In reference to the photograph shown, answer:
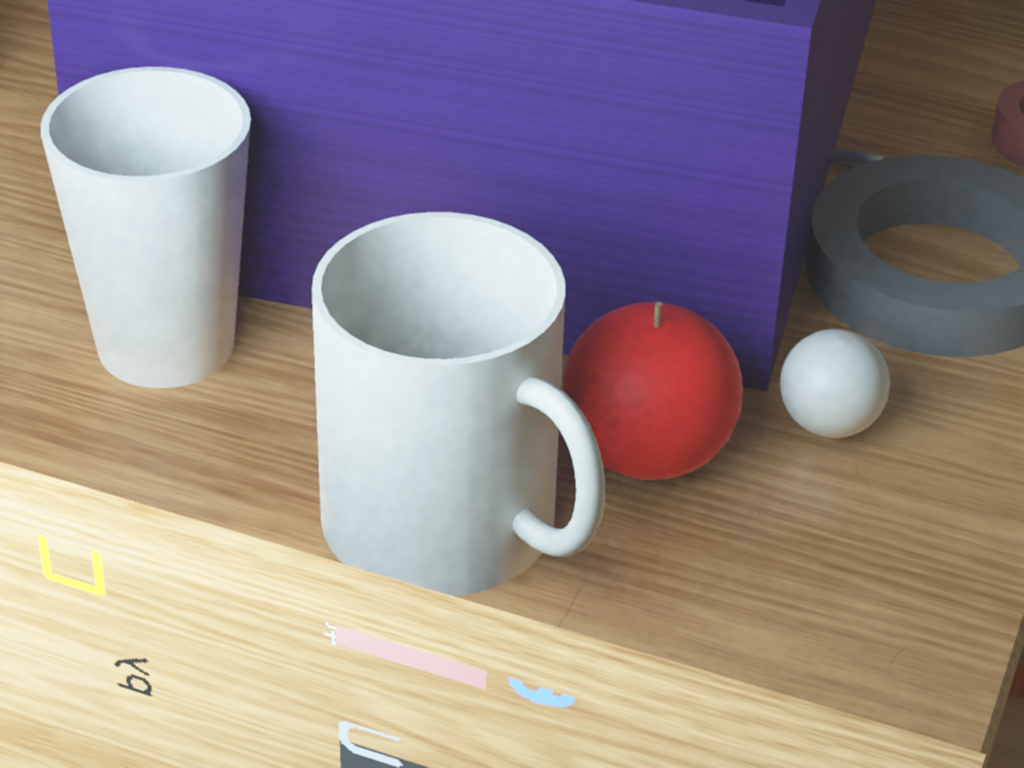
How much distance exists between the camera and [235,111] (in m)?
0.904

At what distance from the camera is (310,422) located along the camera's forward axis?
3.025ft

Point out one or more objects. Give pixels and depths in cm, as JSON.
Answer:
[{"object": "mug", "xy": [446, 429], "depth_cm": 79.7}, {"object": "cup", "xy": [156, 225], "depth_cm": 87.4}]

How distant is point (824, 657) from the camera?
82.9cm

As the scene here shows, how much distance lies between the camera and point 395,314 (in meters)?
0.868

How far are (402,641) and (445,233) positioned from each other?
315 mm

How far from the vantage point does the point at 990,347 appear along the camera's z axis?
0.963 metres

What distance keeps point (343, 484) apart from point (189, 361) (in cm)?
12.7

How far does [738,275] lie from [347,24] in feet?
0.593

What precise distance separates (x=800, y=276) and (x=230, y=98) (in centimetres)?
26.3

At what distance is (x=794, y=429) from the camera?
0.926 m

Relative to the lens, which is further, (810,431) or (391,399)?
(810,431)

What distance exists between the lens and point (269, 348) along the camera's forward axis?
958 mm

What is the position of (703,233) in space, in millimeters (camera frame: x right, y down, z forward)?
(75, -59, 903)

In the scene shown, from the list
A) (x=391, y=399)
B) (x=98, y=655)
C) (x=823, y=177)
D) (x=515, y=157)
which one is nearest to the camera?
(x=98, y=655)

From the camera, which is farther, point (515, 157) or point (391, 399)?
point (515, 157)

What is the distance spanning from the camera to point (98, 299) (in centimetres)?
91.1

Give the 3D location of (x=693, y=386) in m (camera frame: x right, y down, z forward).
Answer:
(0.067, 0.001, 0.861)
